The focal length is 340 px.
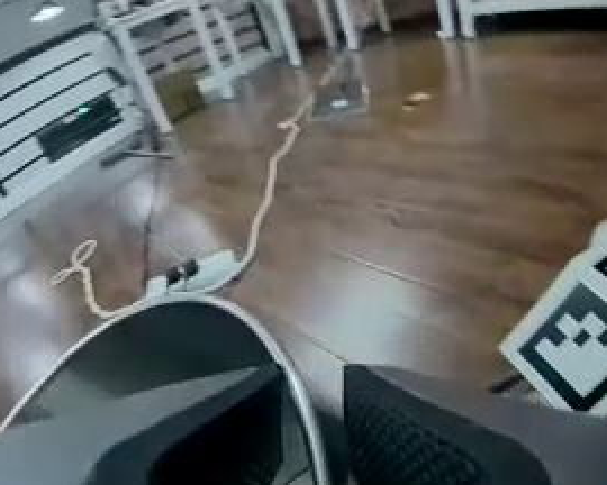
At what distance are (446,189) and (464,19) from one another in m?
1.567

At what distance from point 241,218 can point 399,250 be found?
0.423 meters

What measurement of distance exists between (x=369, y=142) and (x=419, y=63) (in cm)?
84.8

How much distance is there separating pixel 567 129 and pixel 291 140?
84.5 centimetres

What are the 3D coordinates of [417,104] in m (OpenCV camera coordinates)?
(0.390, -0.469, 1.062)

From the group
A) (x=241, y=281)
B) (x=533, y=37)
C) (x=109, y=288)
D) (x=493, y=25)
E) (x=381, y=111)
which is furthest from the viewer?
(x=493, y=25)

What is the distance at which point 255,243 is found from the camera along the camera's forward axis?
0.739 m

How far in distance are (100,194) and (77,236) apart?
39.4 centimetres

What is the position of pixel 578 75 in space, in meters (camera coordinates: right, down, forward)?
(0.943, -0.548, 0.872)

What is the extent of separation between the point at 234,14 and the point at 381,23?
1.564m

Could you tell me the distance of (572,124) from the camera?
683 millimetres

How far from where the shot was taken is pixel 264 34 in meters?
3.166

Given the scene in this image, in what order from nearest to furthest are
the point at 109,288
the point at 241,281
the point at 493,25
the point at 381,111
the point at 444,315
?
the point at 444,315 < the point at 241,281 < the point at 109,288 < the point at 381,111 < the point at 493,25

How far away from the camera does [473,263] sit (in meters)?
0.504

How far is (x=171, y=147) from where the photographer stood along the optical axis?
5.404ft

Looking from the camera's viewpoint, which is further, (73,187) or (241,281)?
(73,187)

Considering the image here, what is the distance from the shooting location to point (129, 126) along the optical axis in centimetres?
245.9

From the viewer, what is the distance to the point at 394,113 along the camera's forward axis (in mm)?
1062

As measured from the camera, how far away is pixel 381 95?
4.079ft

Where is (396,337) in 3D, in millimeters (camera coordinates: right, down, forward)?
(128, 134, 458)

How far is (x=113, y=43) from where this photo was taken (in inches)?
66.23

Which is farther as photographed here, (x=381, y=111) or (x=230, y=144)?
(x=230, y=144)

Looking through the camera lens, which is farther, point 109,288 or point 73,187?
point 73,187
